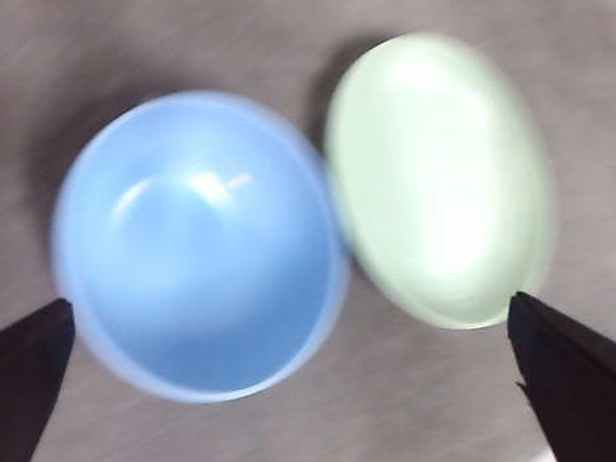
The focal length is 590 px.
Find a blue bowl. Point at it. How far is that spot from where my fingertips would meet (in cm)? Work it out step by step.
Where the fingertips would meet: pixel (298, 312), depth: about 12.3 cm
Blue bowl: pixel (201, 257), depth: about 31.4 cm
Ahead = object depth - fingertip depth = 31.4 - 12.3 = 19.1 cm
Right of the fingertips: about -5.0 cm
Down from the fingertips: about 1.7 cm
Distance = sqrt(ahead^2 + right^2 + down^2) = sqrt(19.1^2 + (-5.0)^2 + 1.7^2) = 19.8 cm
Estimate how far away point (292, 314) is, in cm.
29.3
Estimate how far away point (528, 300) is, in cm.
11.7
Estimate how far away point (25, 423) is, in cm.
10.4
